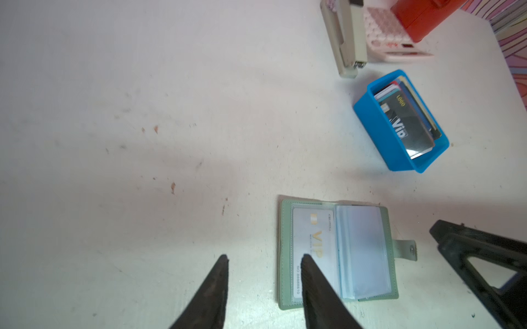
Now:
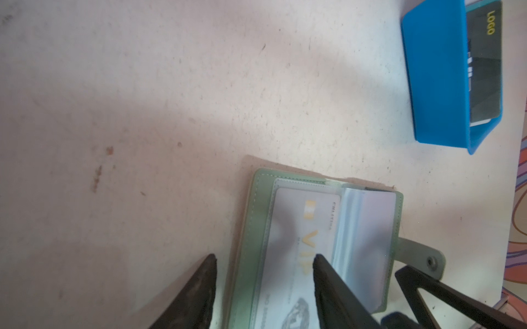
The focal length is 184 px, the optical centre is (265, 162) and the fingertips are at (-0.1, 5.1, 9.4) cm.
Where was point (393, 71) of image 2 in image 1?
[356, 135]
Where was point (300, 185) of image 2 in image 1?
[306, 206]
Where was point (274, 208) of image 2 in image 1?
[293, 219]
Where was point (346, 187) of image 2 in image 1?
[336, 205]
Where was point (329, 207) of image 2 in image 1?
[326, 217]
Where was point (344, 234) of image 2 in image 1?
[341, 233]
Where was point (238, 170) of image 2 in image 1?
[274, 202]
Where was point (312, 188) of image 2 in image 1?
[314, 207]
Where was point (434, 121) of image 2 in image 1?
[391, 157]
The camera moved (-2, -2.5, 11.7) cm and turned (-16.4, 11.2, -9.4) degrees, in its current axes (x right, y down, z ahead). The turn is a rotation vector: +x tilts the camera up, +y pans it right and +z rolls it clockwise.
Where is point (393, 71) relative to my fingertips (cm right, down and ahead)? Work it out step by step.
Match in image 1: (356, 135)
Lens distortion: small
With the camera's turn undone = (356, 135) rotated by (16.4, -11.2, 9.4) degrees = (327, 95)
Shift in x = 327 - 393 = -66 px
Pixels from centre = 327 - 265 = 62 px
Depth = (focal length · move right - pixels from centre · move ahead) / shift = (184 · (-2) - 62 · 11.7) / (-66) = (-368 - 725.4) / (-66) = -1093.4 / (-66) = 16.6 cm
Right of the camera ≈ 11.6 cm
Down from the camera ≈ -7.6 cm
From the fingertips = (right, down, depth) - fingertips = (11.6, -7.6, 16.6) - (-0.1, 5.1, 9.4) = (11.7, -12.7, 7.2) cm
Would closing now pinch that exact spot? no
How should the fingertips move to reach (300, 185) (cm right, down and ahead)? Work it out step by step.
Match in image 1: (306, 206)
Lens distortion: small
With the camera's turn undone = (306, 206) rotated by (16.4, -11.2, 9.4) degrees = (266, 155)
Shift in x = 266 - 300 = -34 px
Pixels from centre = 266 - 265 = 1 px
Depth = (focal length · move right - pixels from centre · move ahead) / shift = (184 · (-2) - 1 · 11.7) / (-34) = (-368 - 11.7) / (-34) = -379.7 / (-34) = 11.2 cm
Right of the camera = (x - centre x) · depth / focal length = (300 - 265) · 11.2 / 184 = 2.1 cm
Down from the camera = (y - centre y) · depth / focal length = (185 - 162) · 11.2 / 184 = 1.4 cm
From the fingertips = (right, down, depth) - fingertips = (2.1, 1.4, 11.2) - (-0.1, 5.1, 9.4) = (2.2, -3.7, 1.8) cm
Would closing now pinch that exact spot? no
